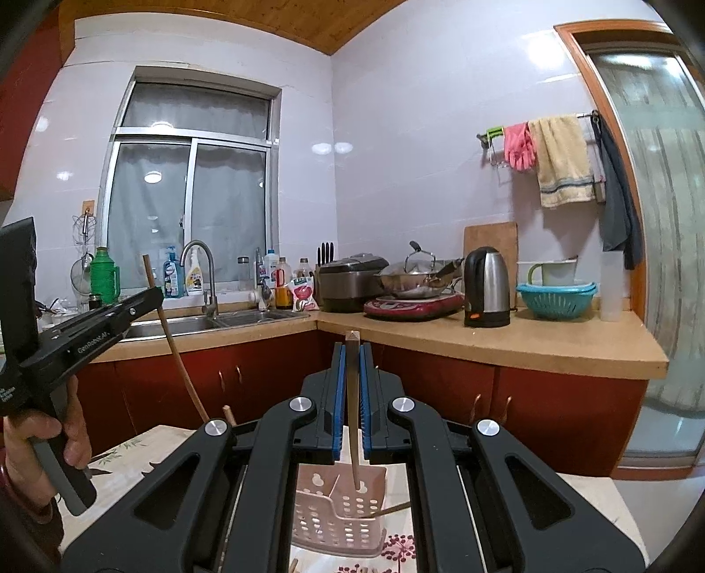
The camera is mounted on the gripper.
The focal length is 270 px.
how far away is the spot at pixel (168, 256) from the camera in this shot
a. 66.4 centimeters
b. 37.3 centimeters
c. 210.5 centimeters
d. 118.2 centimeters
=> d.
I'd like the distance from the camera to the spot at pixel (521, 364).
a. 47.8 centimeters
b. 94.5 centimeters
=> a.
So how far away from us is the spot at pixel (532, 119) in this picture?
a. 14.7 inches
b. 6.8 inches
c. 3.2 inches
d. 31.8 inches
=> d.
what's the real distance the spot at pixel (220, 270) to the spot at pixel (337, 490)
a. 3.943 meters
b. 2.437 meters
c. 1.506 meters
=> c.
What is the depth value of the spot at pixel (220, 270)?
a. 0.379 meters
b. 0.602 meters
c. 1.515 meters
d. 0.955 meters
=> c.
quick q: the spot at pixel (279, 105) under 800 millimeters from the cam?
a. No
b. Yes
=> a.
